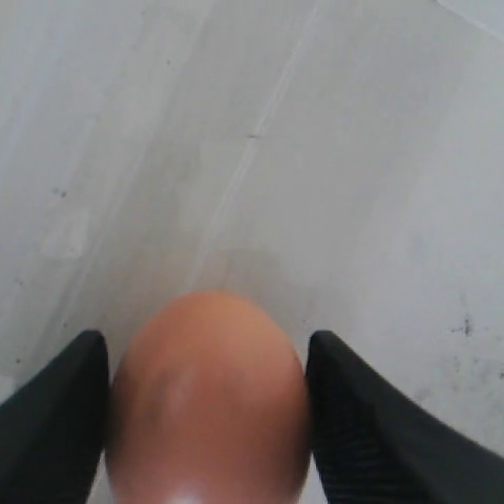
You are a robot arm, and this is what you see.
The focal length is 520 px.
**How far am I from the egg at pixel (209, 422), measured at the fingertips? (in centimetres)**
I'd put it at 2.9 cm.

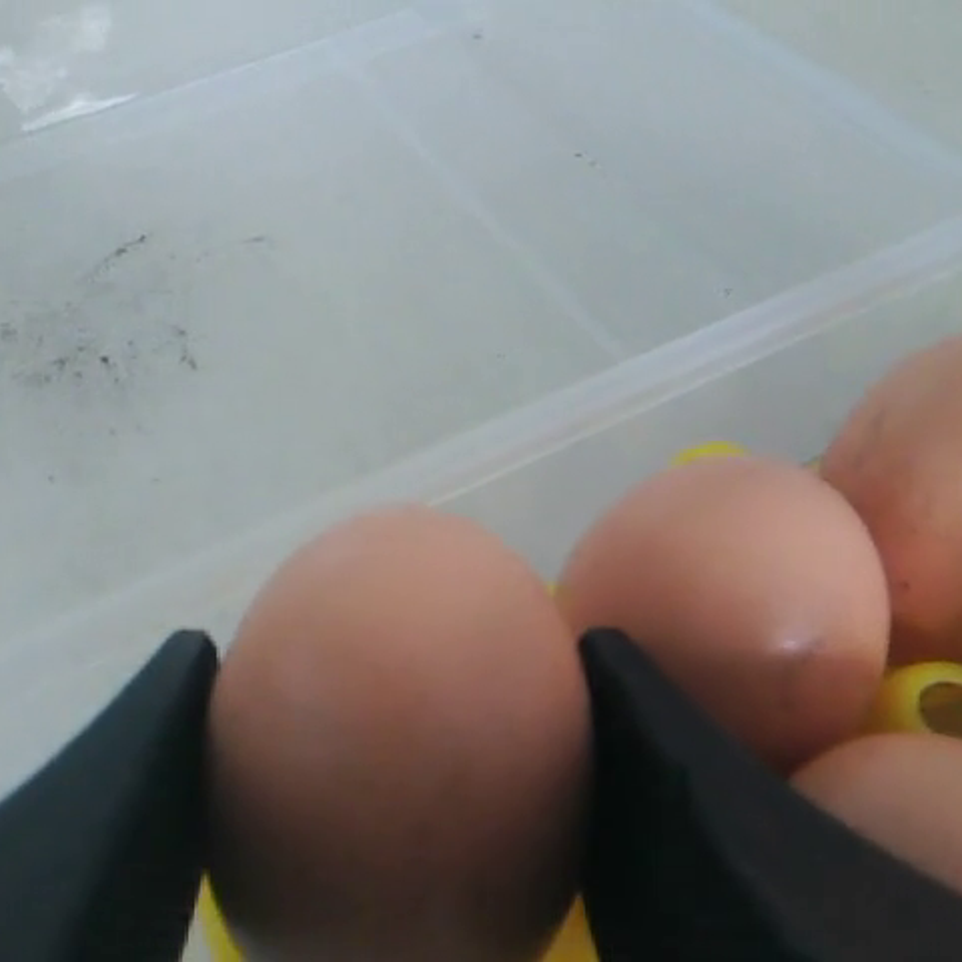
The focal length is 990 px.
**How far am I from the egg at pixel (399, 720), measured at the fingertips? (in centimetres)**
I'd put it at 3.1 cm.

